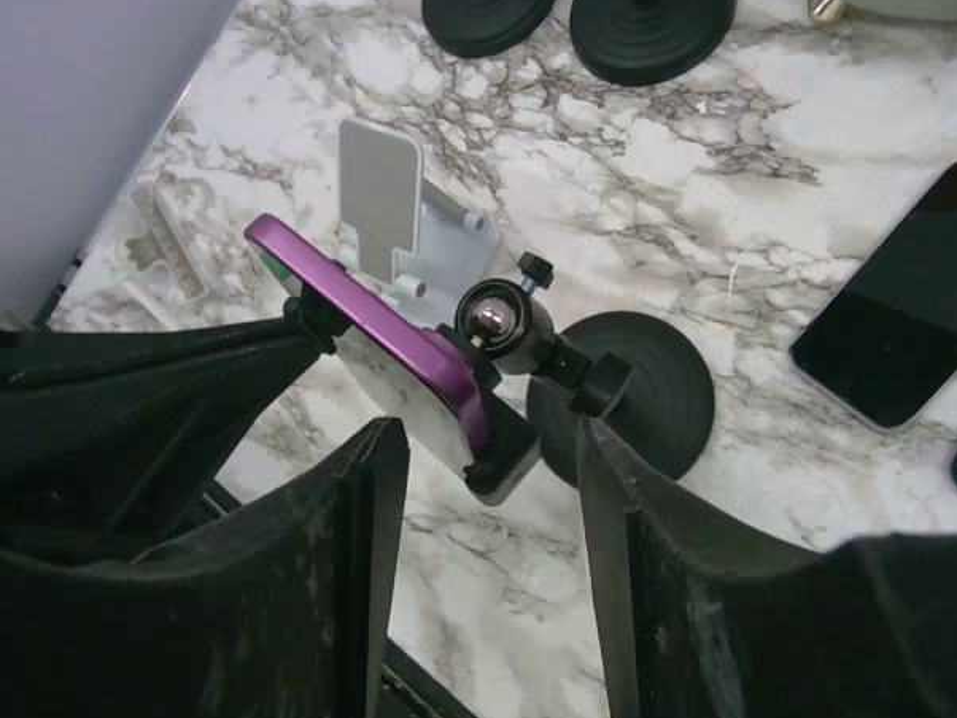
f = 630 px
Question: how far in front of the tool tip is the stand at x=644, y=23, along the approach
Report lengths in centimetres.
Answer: ~35.2 centimetres

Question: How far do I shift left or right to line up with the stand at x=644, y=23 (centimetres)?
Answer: Right 9.5 centimetres

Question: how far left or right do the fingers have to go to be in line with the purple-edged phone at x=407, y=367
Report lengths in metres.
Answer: Left 0.017 metres

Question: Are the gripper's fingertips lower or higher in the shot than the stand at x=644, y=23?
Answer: Lower

